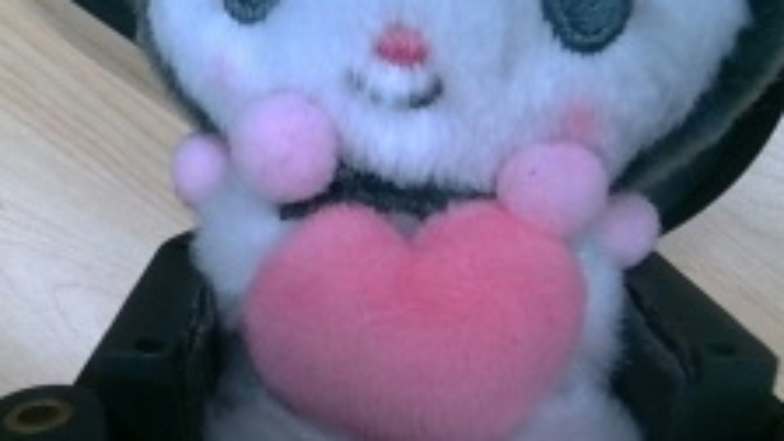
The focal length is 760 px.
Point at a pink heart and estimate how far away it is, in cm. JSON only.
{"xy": [414, 337], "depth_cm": 7.1}
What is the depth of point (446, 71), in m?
0.07
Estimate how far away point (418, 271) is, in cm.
7.4
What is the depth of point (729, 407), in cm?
7.2
